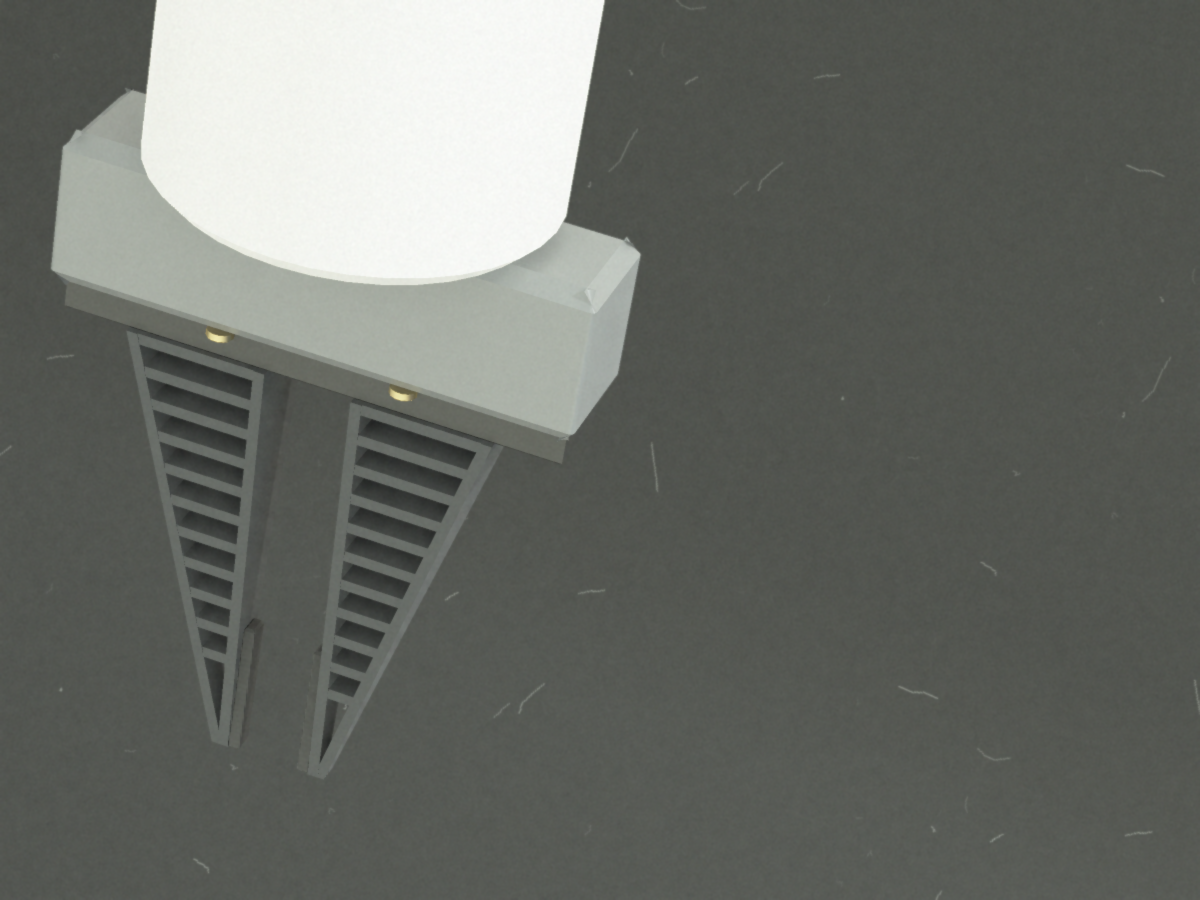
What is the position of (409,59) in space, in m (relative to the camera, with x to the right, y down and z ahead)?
(-0.030, -0.061, 0.579)

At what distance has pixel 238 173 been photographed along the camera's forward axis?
59.5 centimetres

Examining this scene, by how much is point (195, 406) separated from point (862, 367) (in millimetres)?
1074

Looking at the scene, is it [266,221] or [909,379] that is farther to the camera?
[909,379]

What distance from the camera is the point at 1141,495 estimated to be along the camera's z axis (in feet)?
5.568

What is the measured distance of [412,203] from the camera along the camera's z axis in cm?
59.3

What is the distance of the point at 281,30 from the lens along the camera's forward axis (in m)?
0.580

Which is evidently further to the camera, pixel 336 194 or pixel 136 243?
pixel 136 243

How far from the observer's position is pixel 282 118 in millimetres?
587

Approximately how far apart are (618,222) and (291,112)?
1143 millimetres

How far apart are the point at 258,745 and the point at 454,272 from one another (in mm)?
1091

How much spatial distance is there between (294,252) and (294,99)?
0.027 metres

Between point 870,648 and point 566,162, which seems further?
point 870,648

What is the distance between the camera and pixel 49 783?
1672mm

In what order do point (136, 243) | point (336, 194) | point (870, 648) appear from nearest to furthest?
point (336, 194), point (136, 243), point (870, 648)

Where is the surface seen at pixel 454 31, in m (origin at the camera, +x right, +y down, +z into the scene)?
(-0.023, -0.065, 0.578)

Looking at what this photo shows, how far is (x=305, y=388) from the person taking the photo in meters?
1.710

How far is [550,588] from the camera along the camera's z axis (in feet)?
5.542

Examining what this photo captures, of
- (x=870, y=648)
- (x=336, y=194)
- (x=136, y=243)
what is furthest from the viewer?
(x=870, y=648)

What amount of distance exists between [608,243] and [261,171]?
0.217ft

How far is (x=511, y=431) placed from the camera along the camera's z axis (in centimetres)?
63.3

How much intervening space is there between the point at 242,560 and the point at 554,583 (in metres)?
1.025

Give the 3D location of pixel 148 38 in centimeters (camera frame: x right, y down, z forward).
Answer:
(-21.1, -19.2, 174.6)
